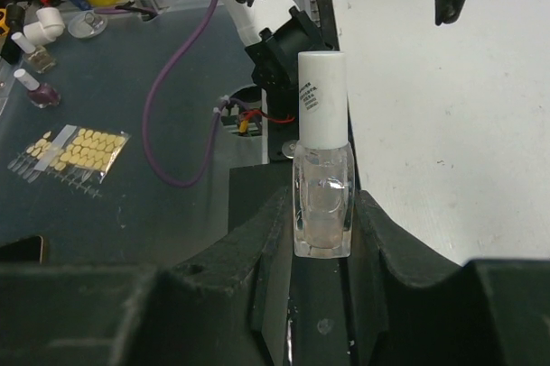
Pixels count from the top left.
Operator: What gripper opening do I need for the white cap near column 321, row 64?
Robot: Approx. 0.6 inches.
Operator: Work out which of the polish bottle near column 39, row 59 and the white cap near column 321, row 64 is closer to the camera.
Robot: The white cap.
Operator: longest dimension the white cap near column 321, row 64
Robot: Approx. 1.2 inches.
